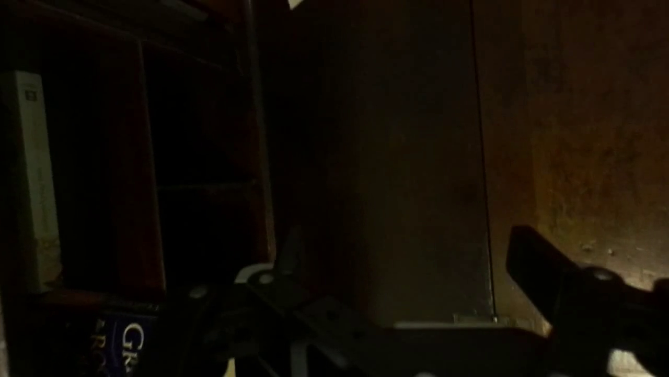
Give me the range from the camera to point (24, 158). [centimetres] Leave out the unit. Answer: 35
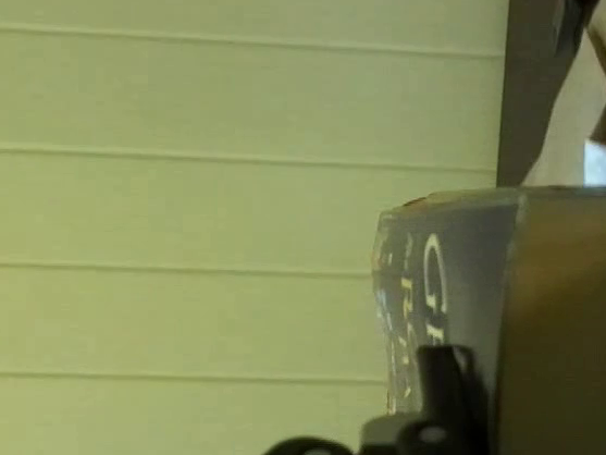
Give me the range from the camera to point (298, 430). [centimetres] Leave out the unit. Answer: 59
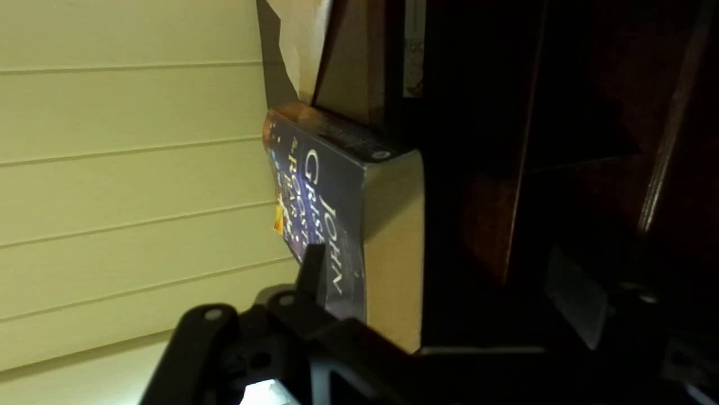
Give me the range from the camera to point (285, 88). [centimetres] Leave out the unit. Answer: 39
